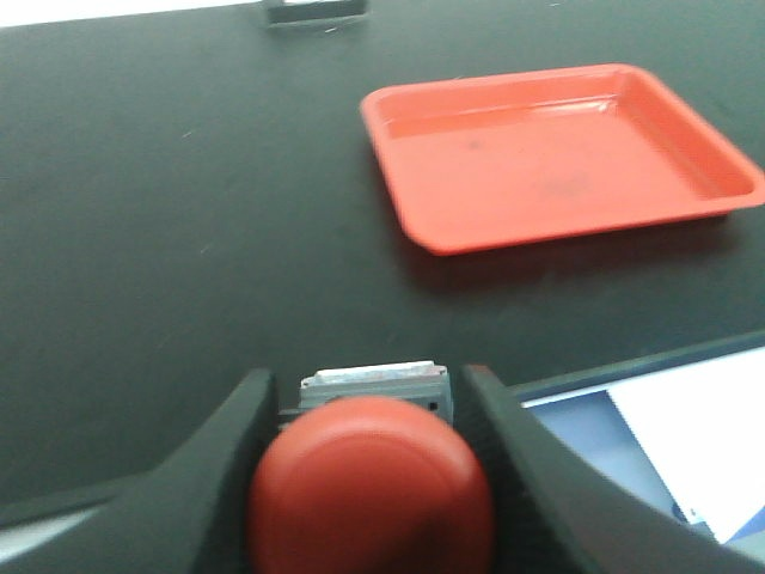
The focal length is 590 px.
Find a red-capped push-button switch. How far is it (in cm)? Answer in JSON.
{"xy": [372, 484], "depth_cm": 8.9}
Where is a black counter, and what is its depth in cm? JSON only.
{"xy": [181, 239], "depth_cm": 52.7}
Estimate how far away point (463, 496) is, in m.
0.09
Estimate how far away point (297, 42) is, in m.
0.82
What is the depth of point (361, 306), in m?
0.47
